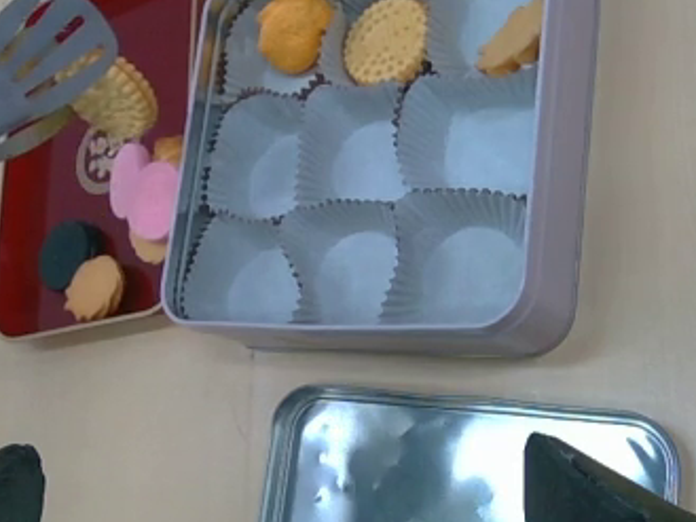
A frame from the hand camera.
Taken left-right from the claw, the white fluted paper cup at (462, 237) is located 74 millimeters to the right.
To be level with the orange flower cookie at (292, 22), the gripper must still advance 311 millimeters.
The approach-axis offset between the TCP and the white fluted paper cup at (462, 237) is 195 millimeters.
